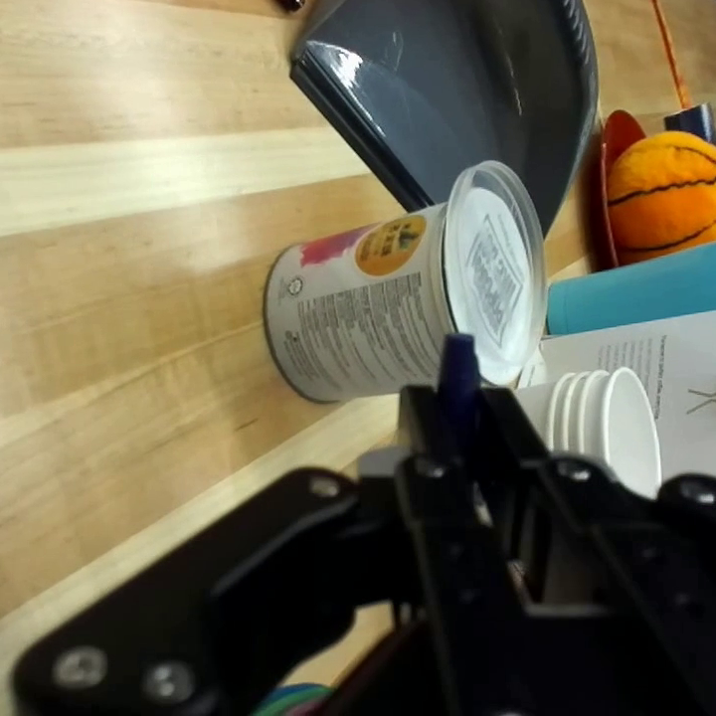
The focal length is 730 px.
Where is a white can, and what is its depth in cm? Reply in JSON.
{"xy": [430, 274], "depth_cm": 25.8}
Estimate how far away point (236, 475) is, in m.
0.287
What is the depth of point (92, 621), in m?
0.088
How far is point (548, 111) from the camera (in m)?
0.516
